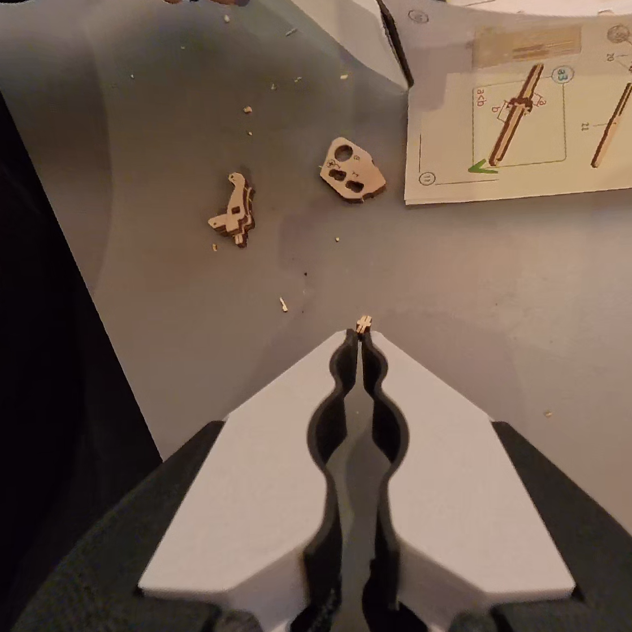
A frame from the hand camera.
Prompt: Which is nearest the camera out of the grey table at pixel (580, 306) and the surface at (25, 15)?
Response: grey table at pixel (580, 306)

Prompt: Checking: how far is the surface at (191, 234) from my camera right now (m)? No need to be exact. Just the number.
Response: 0.22

Prompt: In this image, which is closer: the surface at (603, 106) or the surface at (405, 10)?
Response: surface at (603, 106)

Prompt: Give the depth of the surface at (367, 207) relative to the camera. Measure in m. No need to be exact. Just the number.
Response: 0.19

Prompt: How much distance separates the camera from the surface at (363, 631) (m)? No need to be exact. Just the number.
Response: 0.14

Prompt: Where along the depth axis is the surface at (580, 361), counting from the camera (m)? No need to be exact. Just the number.
Response: 0.15

